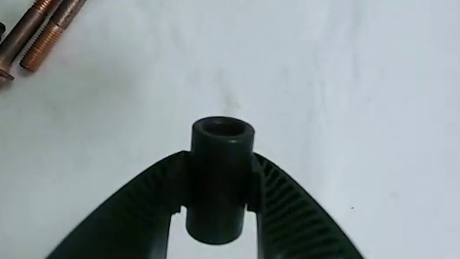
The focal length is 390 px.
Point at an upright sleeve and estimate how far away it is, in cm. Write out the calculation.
Pixel: (221, 178)
Endpoints: (215, 244), (224, 116)
Span in pixels = sqrt((224 - 215)^2 + (244 - 116)^2) = 128 px
Actual span: about 4.4 cm
Depth = focal length * actual span / span in pixels = 390 * 4.4 / 128 = 13.4 cm
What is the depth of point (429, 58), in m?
0.23
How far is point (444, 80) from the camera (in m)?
0.23
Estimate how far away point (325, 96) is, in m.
0.23
